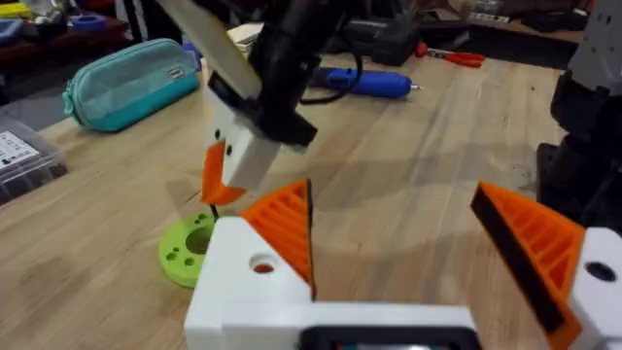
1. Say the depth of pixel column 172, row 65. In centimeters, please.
64.0 centimeters.
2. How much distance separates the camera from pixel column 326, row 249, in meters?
0.376 meters.
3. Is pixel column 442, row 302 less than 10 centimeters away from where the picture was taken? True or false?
False.
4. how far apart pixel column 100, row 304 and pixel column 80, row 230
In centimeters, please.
11.1 centimeters.
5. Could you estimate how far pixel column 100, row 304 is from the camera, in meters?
0.320 meters.
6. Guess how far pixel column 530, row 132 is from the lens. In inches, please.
22.8 inches.
